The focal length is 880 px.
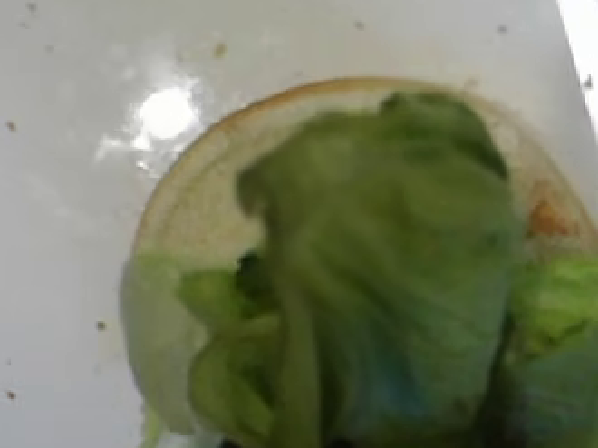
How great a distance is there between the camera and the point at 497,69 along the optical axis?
0.168 m

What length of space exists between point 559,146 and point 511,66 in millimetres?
17

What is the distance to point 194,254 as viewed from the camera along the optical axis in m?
0.173

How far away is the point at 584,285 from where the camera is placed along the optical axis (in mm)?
155

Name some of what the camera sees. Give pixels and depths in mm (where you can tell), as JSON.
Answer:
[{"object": "lettuce", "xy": [414, 311]}, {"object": "bun", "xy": [192, 202], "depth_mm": 173}]

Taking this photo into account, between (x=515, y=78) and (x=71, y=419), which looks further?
(x=71, y=419)

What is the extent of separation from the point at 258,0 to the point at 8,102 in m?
0.056

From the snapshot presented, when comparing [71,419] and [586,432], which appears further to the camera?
[71,419]

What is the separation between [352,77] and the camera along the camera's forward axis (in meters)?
0.172

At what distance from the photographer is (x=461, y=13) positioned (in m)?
0.168

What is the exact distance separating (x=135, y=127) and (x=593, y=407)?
0.335 feet

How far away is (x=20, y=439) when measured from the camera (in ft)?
0.636

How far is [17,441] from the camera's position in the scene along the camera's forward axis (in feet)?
0.637

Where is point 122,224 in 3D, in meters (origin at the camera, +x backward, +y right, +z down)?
(-0.183, -0.037, 0.000)

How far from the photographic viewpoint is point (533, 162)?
16.6cm

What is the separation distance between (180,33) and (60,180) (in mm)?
39

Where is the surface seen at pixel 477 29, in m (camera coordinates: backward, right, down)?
(-0.168, 0.033, -0.036)
